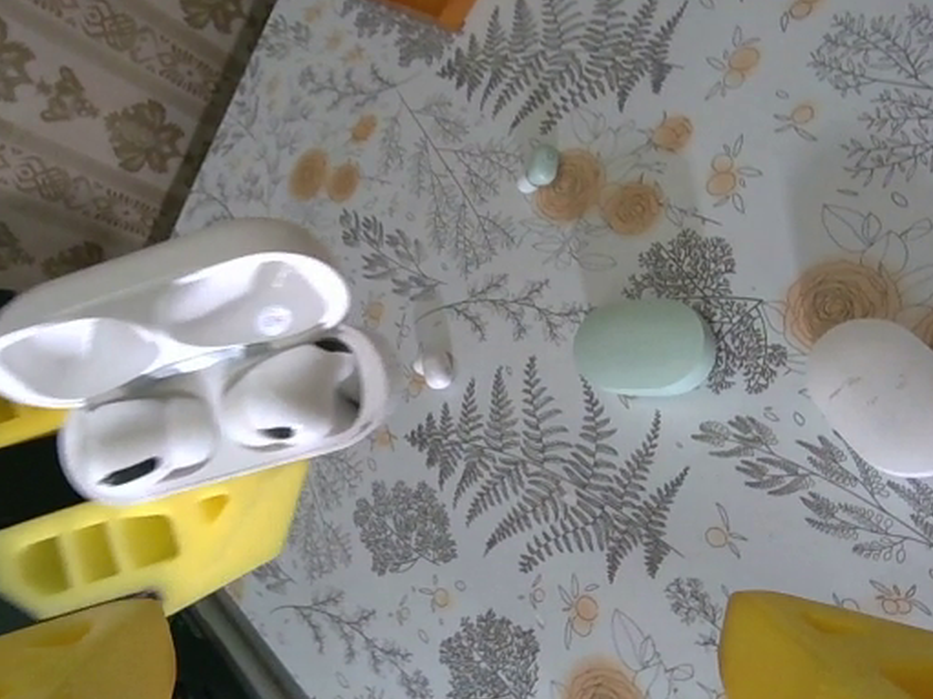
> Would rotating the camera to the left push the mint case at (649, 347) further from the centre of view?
yes
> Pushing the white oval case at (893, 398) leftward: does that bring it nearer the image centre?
yes
